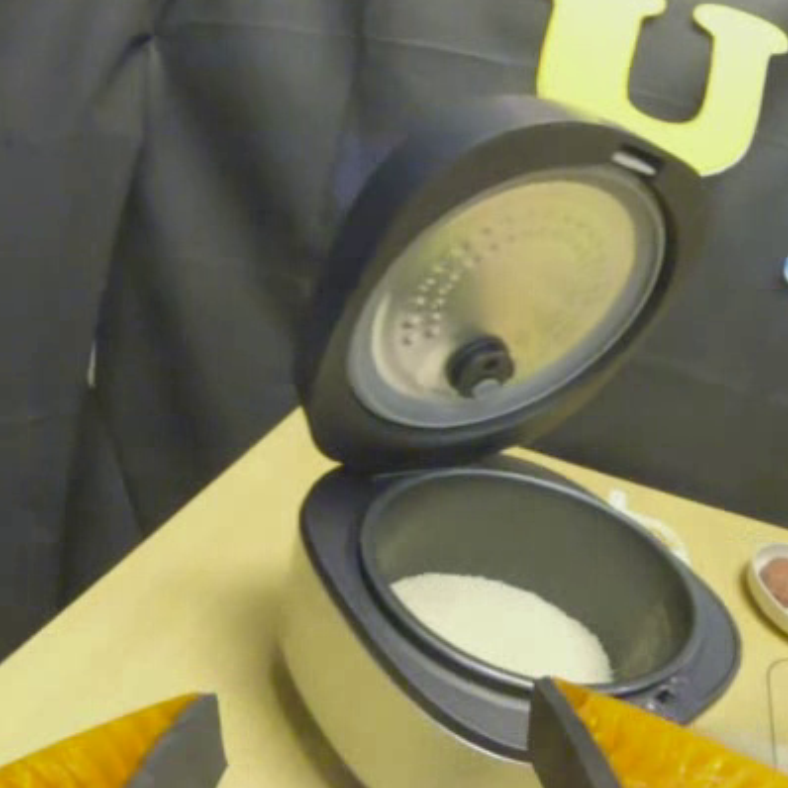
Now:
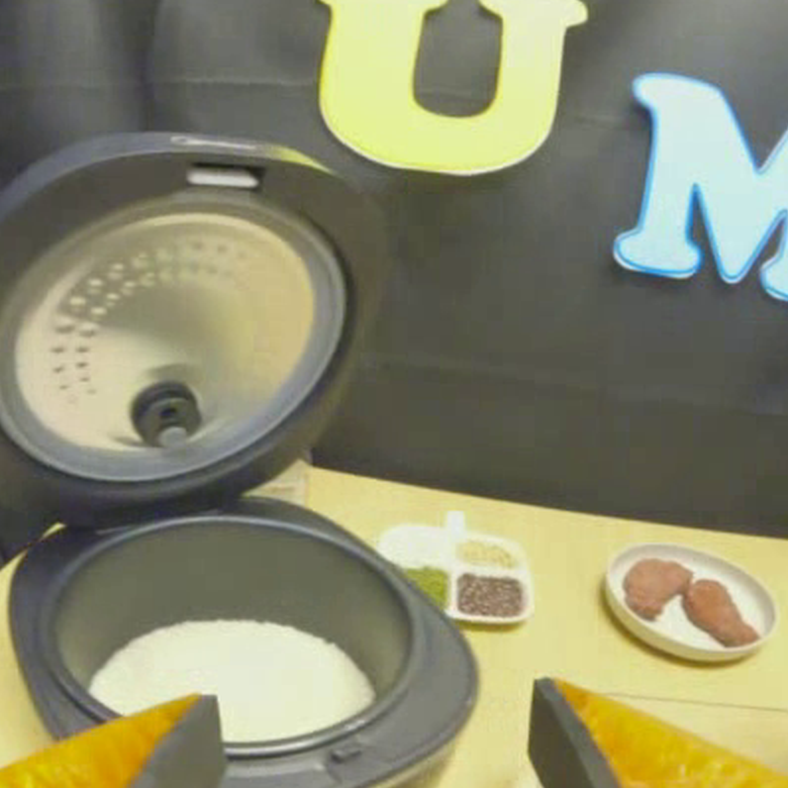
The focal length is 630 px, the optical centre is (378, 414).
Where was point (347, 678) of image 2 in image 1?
[576, 634]
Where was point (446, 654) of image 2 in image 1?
[717, 617]
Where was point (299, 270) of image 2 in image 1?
[631, 252]
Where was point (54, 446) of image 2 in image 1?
[376, 386]
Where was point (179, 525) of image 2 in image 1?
[463, 475]
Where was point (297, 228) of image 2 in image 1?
[653, 215]
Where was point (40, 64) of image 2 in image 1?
[248, 6]
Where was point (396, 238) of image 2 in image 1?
hidden
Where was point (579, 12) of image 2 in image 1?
[782, 42]
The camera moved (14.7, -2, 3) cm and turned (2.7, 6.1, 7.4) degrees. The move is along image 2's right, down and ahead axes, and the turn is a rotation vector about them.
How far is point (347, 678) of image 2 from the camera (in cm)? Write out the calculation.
Same point in image 1: (576, 634)
Lens distortion: too large to triangulate
Depth ≈ 40.3 cm
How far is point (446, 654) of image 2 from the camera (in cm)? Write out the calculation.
Same point in image 1: (717, 617)
Lens distortion: too large to triangulate
Depth ≈ 32.0 cm
